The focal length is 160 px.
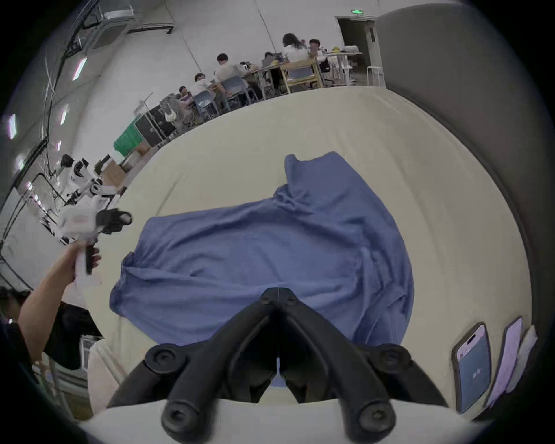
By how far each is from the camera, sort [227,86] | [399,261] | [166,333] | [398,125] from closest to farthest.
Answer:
[399,261]
[166,333]
[398,125]
[227,86]

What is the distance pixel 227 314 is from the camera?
0.722ft

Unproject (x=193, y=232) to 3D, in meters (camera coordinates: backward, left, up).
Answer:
(-0.328, 0.181, -0.021)

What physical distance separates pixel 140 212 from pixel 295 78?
8.823 ft

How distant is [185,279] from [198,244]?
0.079m

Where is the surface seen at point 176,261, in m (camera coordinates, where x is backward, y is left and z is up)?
(-0.298, 0.211, -0.082)

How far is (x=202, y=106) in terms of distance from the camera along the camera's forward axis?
2.685 m

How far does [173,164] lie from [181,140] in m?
0.509

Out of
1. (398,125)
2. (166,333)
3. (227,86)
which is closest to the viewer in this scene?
(166,333)

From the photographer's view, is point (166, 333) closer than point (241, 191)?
Yes

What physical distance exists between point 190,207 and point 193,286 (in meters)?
0.237

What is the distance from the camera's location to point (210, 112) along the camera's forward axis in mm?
3108

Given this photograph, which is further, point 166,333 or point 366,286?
point 166,333

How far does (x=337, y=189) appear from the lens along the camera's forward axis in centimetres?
28.0

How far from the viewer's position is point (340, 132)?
1.339 ft

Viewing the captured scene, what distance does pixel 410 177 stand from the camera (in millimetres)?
255

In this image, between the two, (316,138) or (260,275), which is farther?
(316,138)

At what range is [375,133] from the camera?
1.200ft

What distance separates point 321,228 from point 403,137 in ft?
1.245

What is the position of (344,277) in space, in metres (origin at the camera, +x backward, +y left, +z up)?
(-0.201, -0.090, -0.074)

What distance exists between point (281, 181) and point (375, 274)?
260 millimetres

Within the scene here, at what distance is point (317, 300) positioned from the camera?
0.191 meters

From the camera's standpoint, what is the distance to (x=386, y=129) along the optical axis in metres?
0.366
